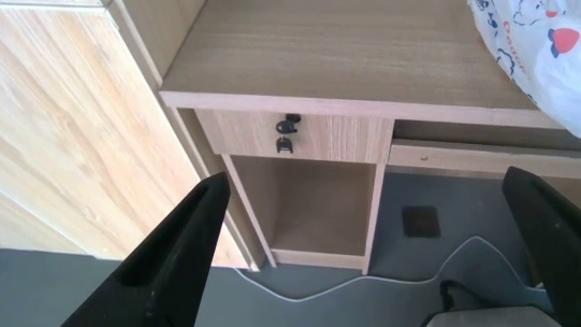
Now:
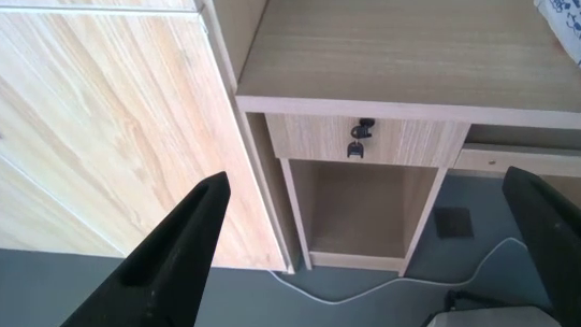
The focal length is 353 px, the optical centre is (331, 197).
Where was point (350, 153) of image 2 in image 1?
[280, 148]
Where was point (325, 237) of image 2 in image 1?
[288, 234]
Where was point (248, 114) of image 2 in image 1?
[179, 110]
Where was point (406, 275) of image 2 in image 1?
[370, 274]
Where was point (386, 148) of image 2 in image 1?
[318, 144]
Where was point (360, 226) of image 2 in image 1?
[322, 224]
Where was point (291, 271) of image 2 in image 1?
[255, 269]
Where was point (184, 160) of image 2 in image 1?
[124, 156]
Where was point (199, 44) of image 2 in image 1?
[112, 40]
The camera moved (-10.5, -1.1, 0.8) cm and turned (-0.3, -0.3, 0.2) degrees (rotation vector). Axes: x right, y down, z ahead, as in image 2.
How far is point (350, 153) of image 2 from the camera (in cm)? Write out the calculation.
In image 1: (280, 148)
Lens distortion: small
With the camera's turn undone = (280, 148) rotated by (0.3, 0.3, -0.2) degrees = (282, 146)
Shift in x = 282 - 350 = -68 px
Pixels from centre = 282 - 331 = -49 px
Depth = (focal length * move right - pixels from centre * move ahead) / shift = (353 * (-10.5) - (-49) * 0.8) / (-68) = (-3706.5 - (-39.2)) / (-68) = -3667.3 / (-68) = 53.9 cm
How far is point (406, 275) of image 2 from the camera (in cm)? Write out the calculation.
In image 1: (370, 274)
Lens distortion: small
With the camera's turn undone = (370, 274) rotated by (0.3, 0.3, -0.2) degrees = (372, 272)
Shift in x = 372 - 406 = -34 px
Pixels from centre = 372 - 331 = 41 px
Depth = (focal length * move right - pixels from centre * move ahead) / shift = (353 * (-10.5) - 41 * 0.8) / (-34) = (-3706.5 - 32.8) / (-34) = -3739.3 / (-34) = 110.0 cm
